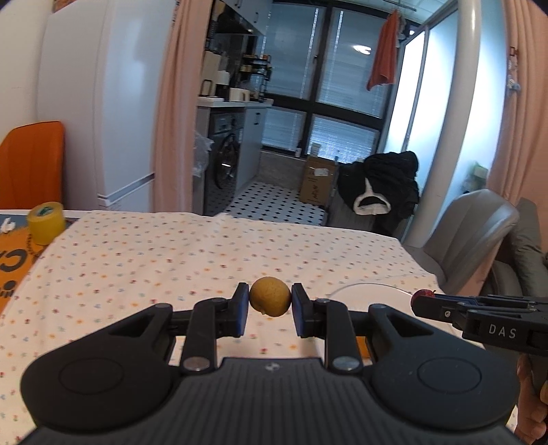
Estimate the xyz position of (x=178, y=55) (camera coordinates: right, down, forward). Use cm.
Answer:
(-40.8, -76.1, 87.2)

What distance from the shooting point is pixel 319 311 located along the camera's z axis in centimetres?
10.5

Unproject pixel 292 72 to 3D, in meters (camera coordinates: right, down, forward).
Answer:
(0.220, -1.692, 2.380)

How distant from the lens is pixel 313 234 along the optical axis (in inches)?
20.23

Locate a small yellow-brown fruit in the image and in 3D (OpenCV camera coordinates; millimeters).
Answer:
(270, 295), at (-1, 36, 134)

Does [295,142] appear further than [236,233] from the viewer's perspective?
Yes

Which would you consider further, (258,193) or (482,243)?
(258,193)

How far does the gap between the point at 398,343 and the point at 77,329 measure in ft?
1.03

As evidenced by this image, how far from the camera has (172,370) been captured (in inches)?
2.22

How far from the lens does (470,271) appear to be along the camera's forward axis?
0.77 meters

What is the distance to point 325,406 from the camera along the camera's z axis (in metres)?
0.04

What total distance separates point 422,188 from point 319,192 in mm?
1348

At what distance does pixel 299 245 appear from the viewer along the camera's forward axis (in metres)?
0.47

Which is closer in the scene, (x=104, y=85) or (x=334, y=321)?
(x=334, y=321)

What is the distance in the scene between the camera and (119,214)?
44.7cm

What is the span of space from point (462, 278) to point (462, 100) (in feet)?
2.73

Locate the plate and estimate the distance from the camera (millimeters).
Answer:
[368,290], 325 millimeters

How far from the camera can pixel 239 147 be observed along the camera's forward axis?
2.06 meters

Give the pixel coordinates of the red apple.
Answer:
(423, 293)

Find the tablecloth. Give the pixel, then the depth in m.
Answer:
[171,260], 0.363 m

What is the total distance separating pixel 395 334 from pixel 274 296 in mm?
75
